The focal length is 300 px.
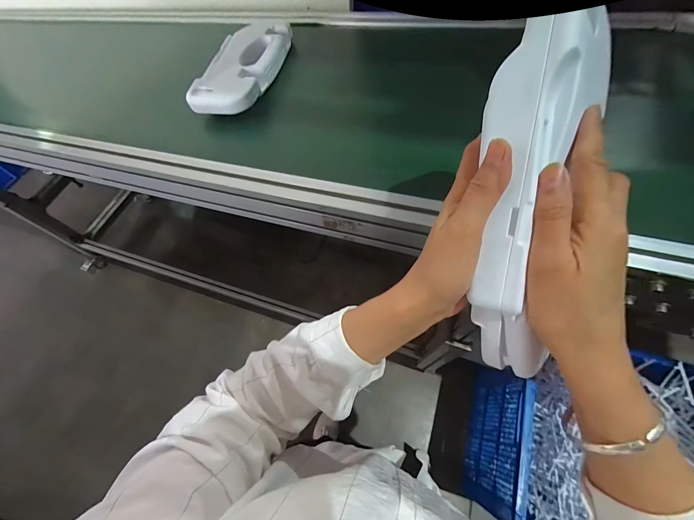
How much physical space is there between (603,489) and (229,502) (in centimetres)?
26.1

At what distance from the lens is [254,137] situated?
2.023 ft

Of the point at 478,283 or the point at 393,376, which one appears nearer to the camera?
the point at 478,283

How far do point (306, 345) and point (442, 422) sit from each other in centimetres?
127.1

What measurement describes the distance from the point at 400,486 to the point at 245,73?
624 mm

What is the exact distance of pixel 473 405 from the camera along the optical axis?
1.235 meters

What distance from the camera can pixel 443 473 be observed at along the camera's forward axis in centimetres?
119.8

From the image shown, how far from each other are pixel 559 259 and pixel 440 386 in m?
1.324

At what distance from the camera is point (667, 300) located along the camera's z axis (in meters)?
0.338

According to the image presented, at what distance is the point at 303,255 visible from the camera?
5.122 ft

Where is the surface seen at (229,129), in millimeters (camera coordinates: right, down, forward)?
(-230, -256, 593)

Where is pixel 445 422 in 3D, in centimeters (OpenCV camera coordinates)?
(41.5, 68.7, 127.9)

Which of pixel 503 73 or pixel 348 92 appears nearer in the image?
pixel 503 73

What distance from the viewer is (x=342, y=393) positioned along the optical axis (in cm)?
27.3

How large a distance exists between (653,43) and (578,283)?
0.629m

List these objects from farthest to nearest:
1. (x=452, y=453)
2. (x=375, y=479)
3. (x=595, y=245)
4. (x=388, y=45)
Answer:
(x=452, y=453)
(x=388, y=45)
(x=375, y=479)
(x=595, y=245)

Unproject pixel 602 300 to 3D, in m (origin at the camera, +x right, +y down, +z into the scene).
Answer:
(0.139, 0.022, 0.164)

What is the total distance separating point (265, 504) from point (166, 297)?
5.720 feet

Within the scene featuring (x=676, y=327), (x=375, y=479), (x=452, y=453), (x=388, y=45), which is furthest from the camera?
(x=452, y=453)

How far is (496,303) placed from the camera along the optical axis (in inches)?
7.48

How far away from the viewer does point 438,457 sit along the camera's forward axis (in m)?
1.222

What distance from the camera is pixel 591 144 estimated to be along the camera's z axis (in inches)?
7.15
